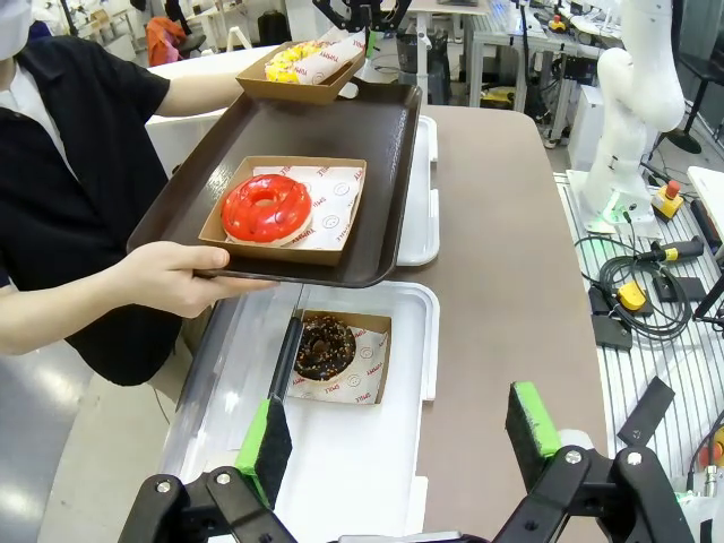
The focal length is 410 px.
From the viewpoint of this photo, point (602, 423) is 0.46 m away.
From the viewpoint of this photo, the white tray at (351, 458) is 0.46 m away.
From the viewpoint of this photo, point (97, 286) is 0.35 m away.
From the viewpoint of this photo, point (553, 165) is 2.23 m away.
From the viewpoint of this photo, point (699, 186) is 0.86 m away.
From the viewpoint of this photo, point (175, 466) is 0.44 m away.
